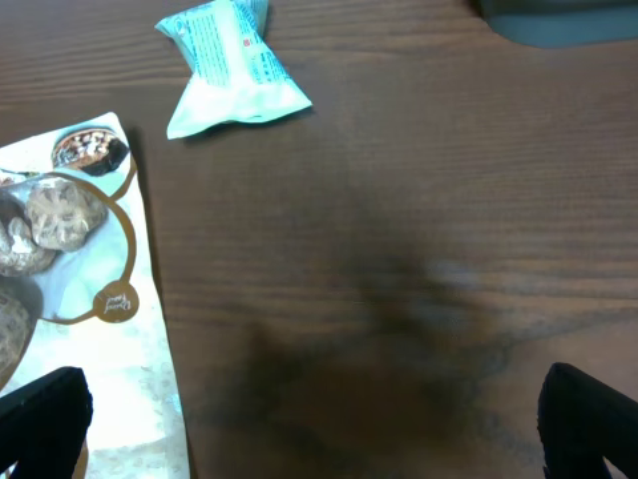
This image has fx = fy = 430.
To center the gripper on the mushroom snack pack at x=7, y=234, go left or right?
Left.
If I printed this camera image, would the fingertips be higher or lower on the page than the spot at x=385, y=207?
Lower.
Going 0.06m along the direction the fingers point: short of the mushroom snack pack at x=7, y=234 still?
Yes.
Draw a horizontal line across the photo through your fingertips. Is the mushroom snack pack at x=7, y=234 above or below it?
Above.
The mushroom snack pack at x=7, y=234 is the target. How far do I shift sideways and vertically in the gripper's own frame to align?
Left: 0.147m, down: 0.023m.
